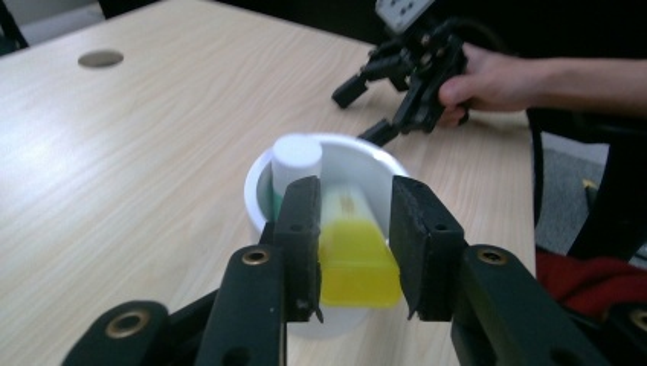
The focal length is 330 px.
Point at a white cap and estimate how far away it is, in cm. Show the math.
Location: (298, 151)
Opposite edges: (272, 165), (321, 165)
Apparent size = 321 - 272 = 49 px
Actual size ~ 2.5 cm
Distance from the camera = focal length * actual size / apparent size = 330 * 2.5 / 49 = 16.8 cm
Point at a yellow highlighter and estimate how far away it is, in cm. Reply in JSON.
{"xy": [360, 273], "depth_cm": 8.8}
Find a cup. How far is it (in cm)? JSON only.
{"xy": [356, 163], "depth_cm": 19.7}
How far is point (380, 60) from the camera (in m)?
0.352
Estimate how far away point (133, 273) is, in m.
0.222
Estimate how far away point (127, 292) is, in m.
0.213
